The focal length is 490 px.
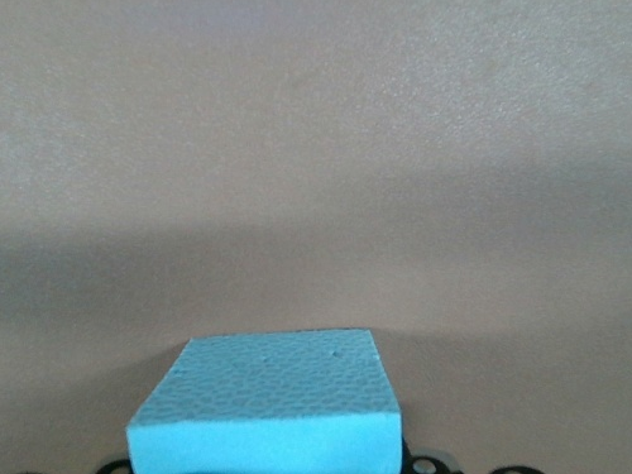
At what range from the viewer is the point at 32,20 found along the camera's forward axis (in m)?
0.14

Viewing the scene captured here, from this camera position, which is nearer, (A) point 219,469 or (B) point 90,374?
(A) point 219,469

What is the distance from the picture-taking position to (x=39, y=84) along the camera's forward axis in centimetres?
14.8

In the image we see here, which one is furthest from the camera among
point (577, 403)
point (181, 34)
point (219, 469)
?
point (577, 403)

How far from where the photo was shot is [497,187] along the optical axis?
0.16m

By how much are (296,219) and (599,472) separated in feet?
0.46

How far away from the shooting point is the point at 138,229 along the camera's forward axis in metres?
0.15

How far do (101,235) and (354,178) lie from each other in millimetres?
82

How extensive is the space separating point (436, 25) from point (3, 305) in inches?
6.42

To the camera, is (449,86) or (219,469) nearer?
(219,469)

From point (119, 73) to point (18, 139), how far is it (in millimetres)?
37

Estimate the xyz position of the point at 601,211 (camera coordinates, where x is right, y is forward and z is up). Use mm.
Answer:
(94, 159, 8)

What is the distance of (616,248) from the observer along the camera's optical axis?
0.16 metres

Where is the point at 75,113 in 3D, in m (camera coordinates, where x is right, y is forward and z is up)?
(-0.074, 0.149, 0.038)

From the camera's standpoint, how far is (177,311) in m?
0.16

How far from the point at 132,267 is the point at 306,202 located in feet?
0.19

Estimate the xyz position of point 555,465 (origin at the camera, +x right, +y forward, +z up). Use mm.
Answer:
(84, 170, -81)

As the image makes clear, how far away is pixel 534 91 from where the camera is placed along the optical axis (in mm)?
154

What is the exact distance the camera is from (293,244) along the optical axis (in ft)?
0.51

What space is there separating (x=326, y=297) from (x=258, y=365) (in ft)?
0.12

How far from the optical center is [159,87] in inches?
5.87

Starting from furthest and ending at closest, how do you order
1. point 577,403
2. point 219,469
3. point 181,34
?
point 577,403 → point 181,34 → point 219,469
